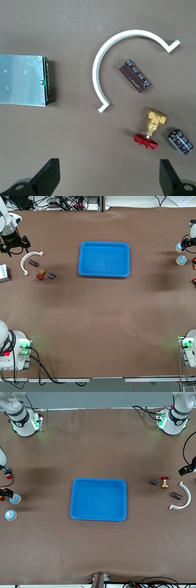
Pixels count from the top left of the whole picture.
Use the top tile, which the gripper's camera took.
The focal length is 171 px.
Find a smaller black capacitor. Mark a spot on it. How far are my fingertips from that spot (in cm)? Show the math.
Where the fingertips would meet: at (109, 168), depth ≈ 16.4 cm
Smaller black capacitor: at (180, 141), depth ≈ 33.5 cm
Ahead = object depth − fingertip depth = 33.5 − 16.4 = 17.1 cm
Right of the fingertips ≈ 12.9 cm
Down from the fingertips ≈ 1.3 cm
Straight-line distance = √(ahead² + right² + down²) = √(17.1² + 12.9² + 1.3²) = 21.5 cm
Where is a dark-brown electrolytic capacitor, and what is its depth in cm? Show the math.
Location: (135, 75)
Opposite edges: (124, 63), (145, 88)
Size in the image = √((145 − 124)² + (88 − 63)²) = 33 px
True size ≈ 6.1 cm
Distance from the camera = focal length × true size / size in the image = 171 × 6.1 / 33 = 31.6 cm
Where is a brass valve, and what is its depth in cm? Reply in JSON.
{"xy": [150, 128], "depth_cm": 33.5}
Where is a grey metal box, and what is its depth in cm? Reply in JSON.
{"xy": [16, 79], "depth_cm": 33.1}
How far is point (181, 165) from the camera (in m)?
0.38
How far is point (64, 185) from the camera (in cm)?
42.5
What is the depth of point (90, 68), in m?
0.35
